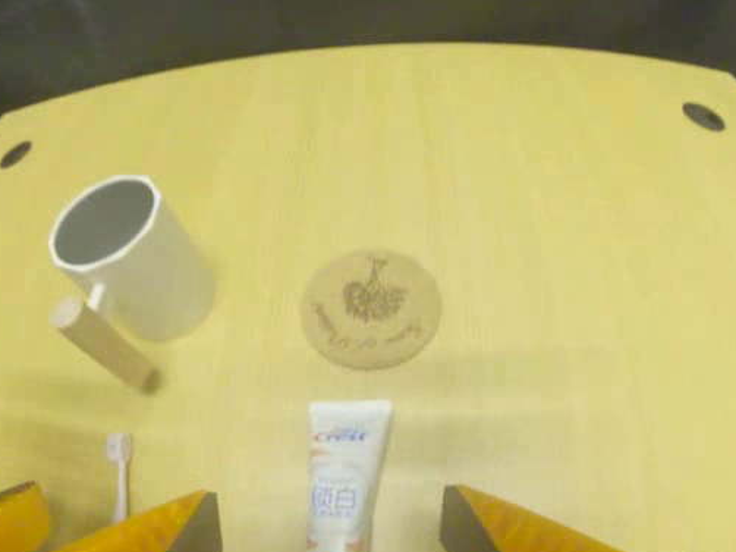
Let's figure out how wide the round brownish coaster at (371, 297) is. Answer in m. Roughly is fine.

roughly 0.09 meters

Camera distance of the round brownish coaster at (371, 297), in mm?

305 millimeters or so.

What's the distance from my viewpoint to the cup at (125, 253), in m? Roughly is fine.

The camera is 0.24 meters from the cup at (125, 253).

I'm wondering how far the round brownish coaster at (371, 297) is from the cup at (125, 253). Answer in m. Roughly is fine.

Roughly 0.15 meters.

